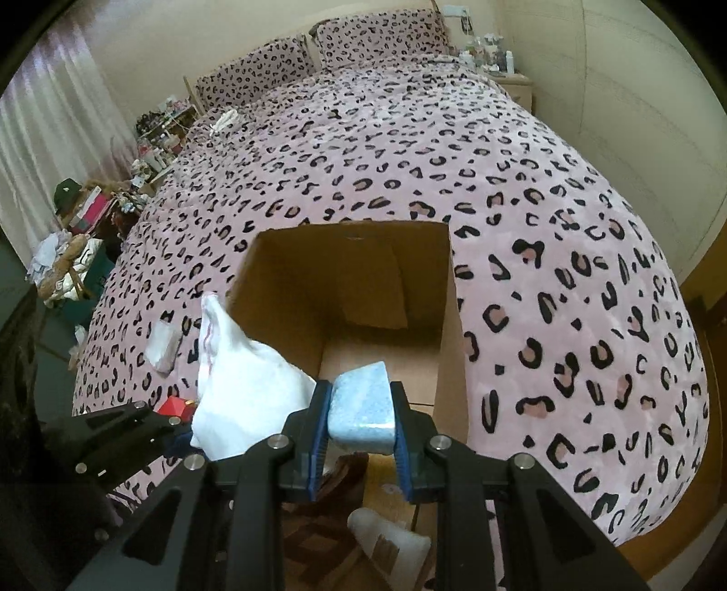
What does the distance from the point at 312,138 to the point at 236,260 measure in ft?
1.360

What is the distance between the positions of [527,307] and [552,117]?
5.006 feet

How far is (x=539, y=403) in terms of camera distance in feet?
0.768

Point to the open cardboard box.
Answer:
[448,318]

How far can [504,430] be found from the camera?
0.770 feet

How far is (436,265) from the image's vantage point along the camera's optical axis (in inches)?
7.67

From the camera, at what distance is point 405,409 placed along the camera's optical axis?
0.094m

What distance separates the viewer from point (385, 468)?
7.72 inches

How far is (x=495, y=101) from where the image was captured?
1.835 feet

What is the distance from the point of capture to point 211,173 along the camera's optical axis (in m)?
0.739

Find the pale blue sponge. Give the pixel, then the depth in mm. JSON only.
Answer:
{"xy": [362, 411], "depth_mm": 96}

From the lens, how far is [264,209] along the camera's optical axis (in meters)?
0.497

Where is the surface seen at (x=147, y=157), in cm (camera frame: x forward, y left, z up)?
(128.0, 146.0, 107.6)

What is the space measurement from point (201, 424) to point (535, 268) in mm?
361

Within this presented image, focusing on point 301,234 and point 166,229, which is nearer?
point 301,234

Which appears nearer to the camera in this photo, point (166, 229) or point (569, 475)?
point (569, 475)

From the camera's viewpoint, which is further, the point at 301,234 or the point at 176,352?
the point at 176,352

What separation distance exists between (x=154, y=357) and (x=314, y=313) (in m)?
0.323

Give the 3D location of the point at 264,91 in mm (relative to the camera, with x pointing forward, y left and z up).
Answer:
(1222, 569, 1338)
